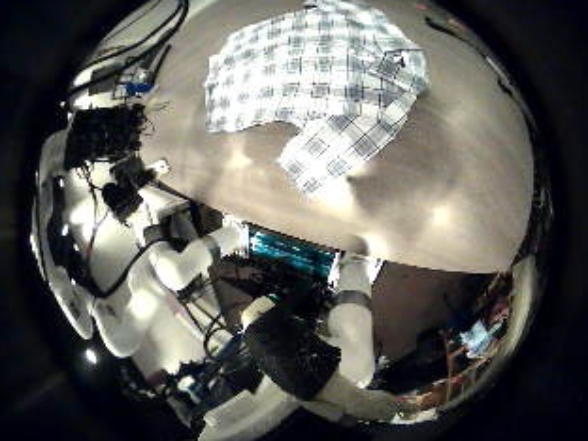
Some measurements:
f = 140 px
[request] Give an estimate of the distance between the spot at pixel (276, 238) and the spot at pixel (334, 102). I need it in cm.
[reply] 41.9
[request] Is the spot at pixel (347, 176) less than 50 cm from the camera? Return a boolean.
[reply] true
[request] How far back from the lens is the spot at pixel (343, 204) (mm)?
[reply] 274
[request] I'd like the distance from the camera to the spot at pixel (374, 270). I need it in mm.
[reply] 369
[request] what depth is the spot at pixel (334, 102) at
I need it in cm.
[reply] 20.6
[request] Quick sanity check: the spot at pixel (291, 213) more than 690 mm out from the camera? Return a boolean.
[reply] false
